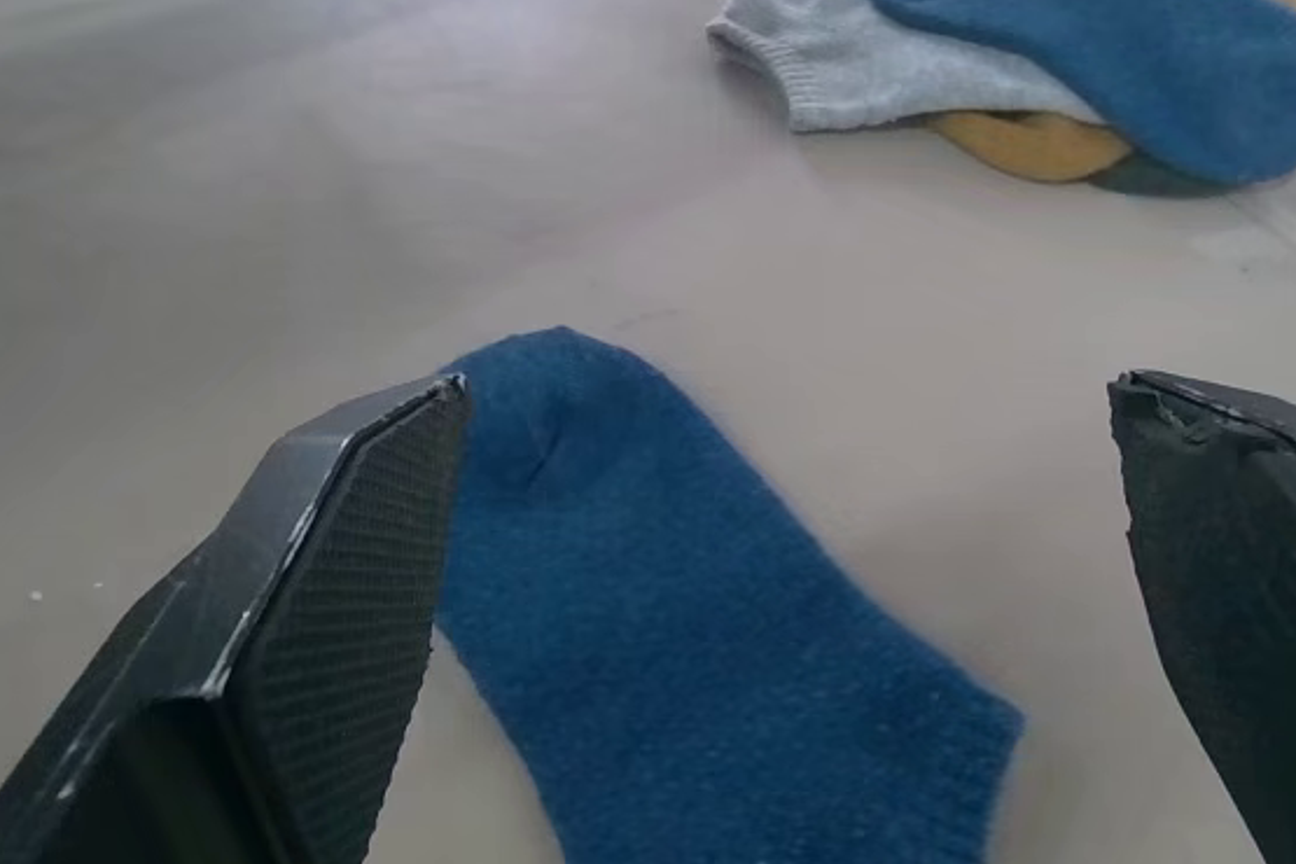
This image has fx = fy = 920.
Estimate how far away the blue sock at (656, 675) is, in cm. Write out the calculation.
Real span ≈ 7.7 cm
Endpoints: (543, 795), (799, 526)
Apparent span = sqrt((799 - 543)^2 + (795 - 526)^2) = 371 px
Distance = focal length * real span / apparent span = 920 * 7.7 / 371 = 19.1 cm
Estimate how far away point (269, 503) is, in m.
0.070
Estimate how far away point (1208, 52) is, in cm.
30.1
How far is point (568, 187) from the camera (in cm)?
30.7
